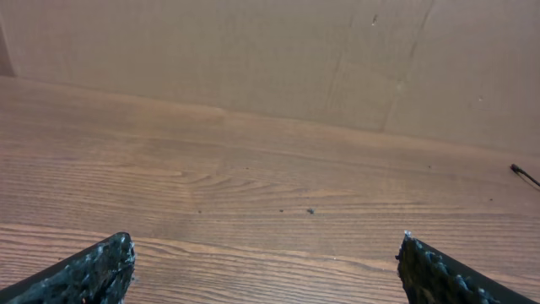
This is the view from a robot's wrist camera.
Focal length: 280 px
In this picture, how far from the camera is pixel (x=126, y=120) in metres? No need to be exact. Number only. 0.50
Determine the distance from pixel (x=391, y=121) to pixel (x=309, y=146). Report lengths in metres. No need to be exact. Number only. 0.25
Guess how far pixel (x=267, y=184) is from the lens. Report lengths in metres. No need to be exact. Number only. 0.40
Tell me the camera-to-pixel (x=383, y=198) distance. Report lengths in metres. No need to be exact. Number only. 0.42
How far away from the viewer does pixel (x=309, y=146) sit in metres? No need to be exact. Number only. 0.52
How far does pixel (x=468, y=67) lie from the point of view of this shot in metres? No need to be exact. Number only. 0.58
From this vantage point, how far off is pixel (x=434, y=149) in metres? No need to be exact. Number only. 0.61
